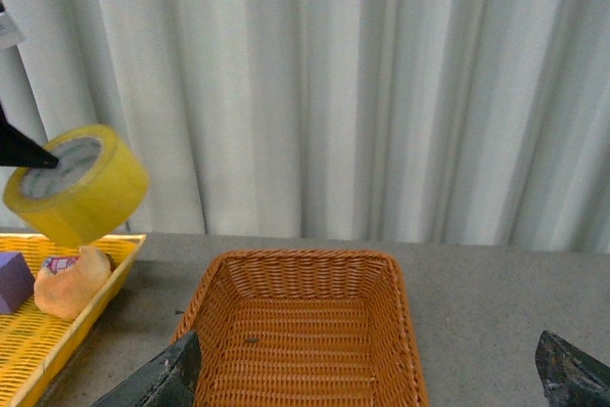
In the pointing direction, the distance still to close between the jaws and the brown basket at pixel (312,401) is 0.203 m.
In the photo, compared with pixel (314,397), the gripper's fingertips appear higher.
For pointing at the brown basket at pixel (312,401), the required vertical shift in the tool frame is down.
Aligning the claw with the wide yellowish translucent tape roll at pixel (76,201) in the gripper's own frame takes 0.198 m left and 0.051 m down.
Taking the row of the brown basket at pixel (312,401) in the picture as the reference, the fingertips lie above it.
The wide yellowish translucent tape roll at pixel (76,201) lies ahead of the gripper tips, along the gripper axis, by 0.205 m.
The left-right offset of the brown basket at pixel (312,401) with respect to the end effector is 0.024 m left.
